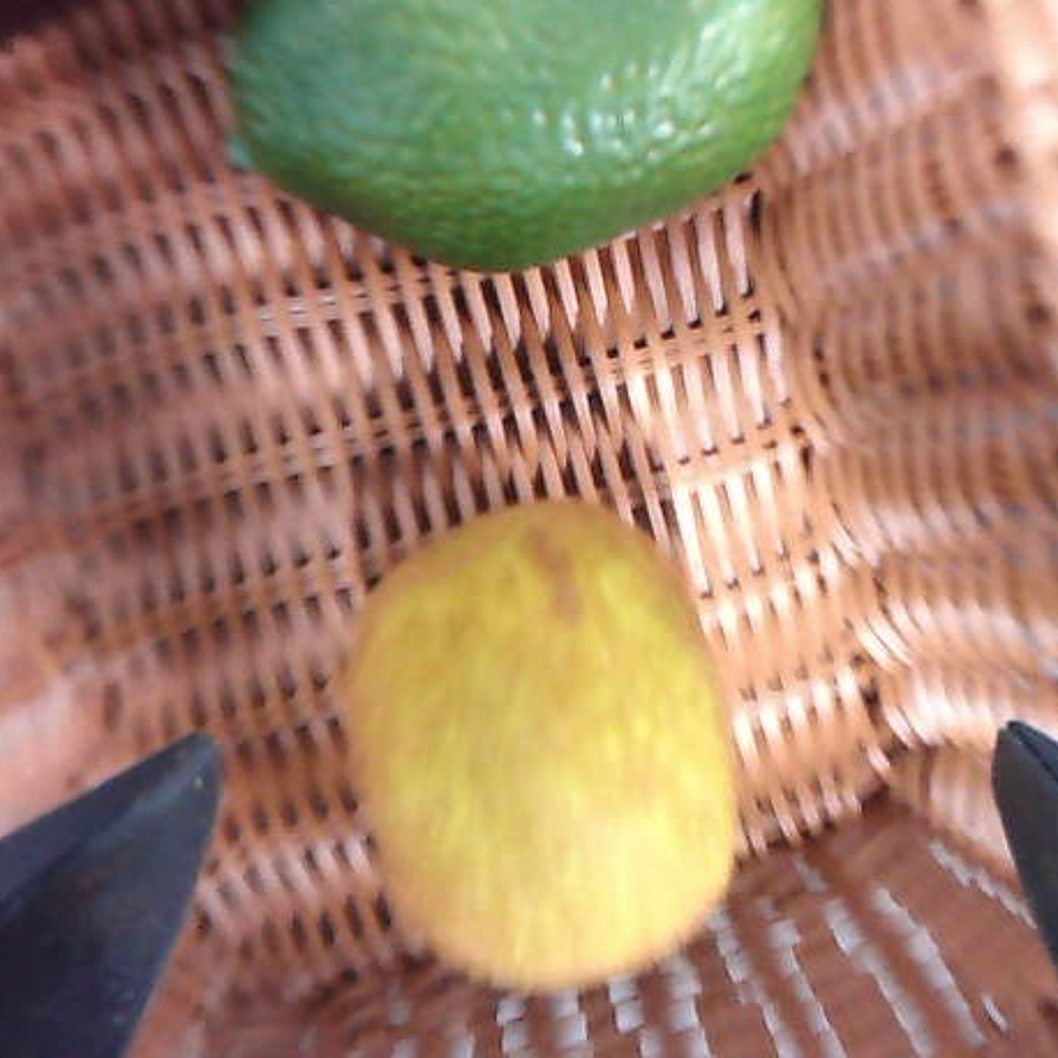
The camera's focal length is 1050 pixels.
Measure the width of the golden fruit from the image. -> 0.055 m
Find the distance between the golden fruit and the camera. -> 0.143 m
